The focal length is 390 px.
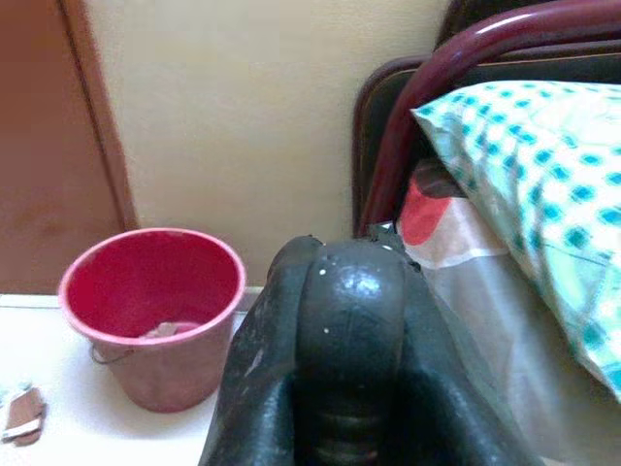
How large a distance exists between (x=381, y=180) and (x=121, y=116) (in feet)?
1.49

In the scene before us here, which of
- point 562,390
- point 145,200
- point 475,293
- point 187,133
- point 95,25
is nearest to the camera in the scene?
point 562,390

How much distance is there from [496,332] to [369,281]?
34.6cm

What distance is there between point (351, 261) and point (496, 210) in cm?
36.2

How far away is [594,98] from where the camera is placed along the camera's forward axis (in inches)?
15.40

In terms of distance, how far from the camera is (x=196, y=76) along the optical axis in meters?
0.63

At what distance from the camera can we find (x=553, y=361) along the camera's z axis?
0.31 m

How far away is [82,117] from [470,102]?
0.62 m

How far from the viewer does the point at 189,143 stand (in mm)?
710

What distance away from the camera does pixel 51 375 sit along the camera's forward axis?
0.81 m

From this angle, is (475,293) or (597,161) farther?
(475,293)

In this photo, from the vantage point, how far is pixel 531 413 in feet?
1.00

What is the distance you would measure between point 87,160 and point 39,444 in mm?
520

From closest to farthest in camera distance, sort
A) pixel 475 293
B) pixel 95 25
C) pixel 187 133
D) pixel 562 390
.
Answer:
pixel 562 390, pixel 475 293, pixel 95 25, pixel 187 133

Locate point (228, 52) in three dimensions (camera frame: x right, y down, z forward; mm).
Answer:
(-128, -271, 610)

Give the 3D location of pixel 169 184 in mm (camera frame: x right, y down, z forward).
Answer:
(-276, -86, 768)

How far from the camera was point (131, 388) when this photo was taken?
73.4 cm

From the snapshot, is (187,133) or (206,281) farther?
(206,281)

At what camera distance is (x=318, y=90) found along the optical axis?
25.44 inches

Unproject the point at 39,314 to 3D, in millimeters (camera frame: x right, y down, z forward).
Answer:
(-627, 193, 914)

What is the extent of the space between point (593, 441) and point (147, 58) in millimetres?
695

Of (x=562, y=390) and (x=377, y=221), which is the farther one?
(x=377, y=221)

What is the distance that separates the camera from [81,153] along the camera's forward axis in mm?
725
